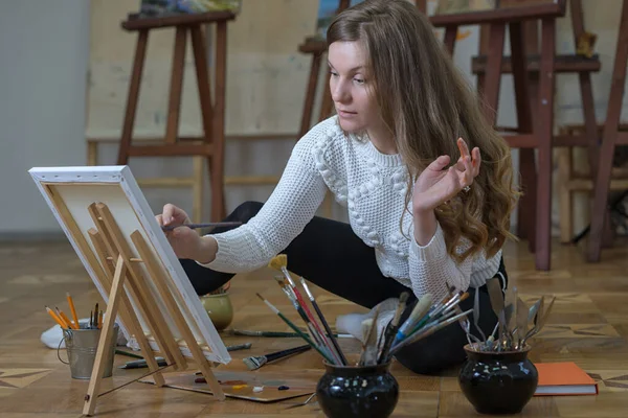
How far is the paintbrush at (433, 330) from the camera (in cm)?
287.4
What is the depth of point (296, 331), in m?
2.88
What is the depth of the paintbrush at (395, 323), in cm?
285.6
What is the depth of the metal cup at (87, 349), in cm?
334.2
